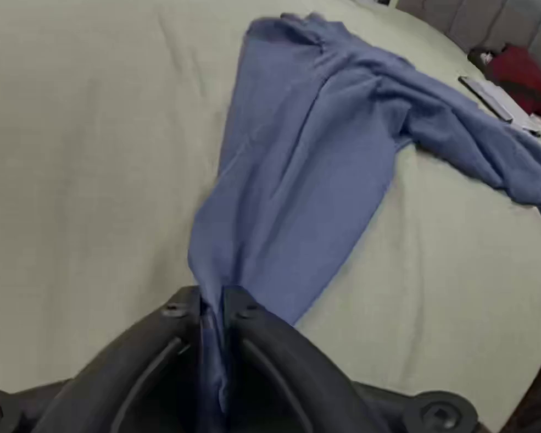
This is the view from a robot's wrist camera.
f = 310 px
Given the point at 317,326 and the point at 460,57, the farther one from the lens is the point at 460,57.
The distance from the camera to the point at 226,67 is 28.3 cm.
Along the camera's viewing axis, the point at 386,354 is 15.5 cm out.
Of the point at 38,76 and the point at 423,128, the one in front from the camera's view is the point at 38,76.
